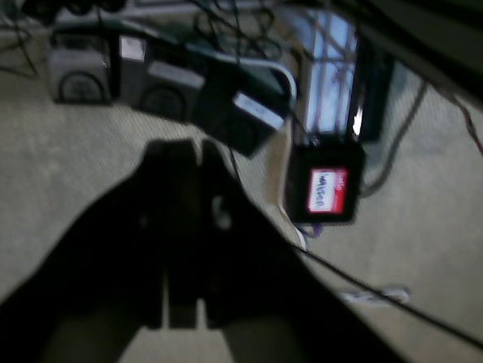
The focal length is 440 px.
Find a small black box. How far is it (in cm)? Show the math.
Location: (324, 190)
Endpoints: (285, 183), (361, 183)
Apparent span = 361 − 285 = 76 px
Actual span ≈ 9.5 cm
Depth = focal length × actual span ÷ apparent span = 440 × 9.5 ÷ 76 = 55.0 cm
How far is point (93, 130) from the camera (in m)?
0.585
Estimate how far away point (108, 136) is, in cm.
59.1
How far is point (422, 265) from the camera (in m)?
0.756
